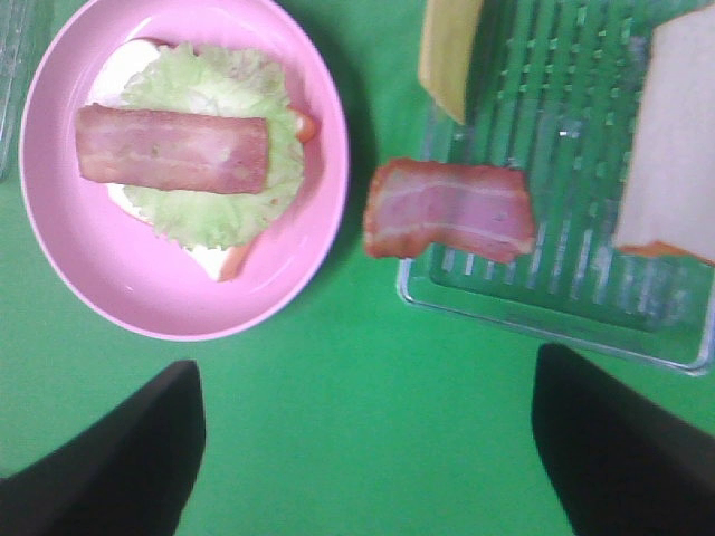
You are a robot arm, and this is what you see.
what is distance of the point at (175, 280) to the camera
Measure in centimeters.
34.8 cm
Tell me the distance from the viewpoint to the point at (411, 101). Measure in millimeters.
311 mm
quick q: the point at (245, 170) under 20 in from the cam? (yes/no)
yes
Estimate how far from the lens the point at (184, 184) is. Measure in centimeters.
31.4 cm
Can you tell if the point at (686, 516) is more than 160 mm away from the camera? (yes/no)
no
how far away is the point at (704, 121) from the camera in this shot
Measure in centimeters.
22.0 cm
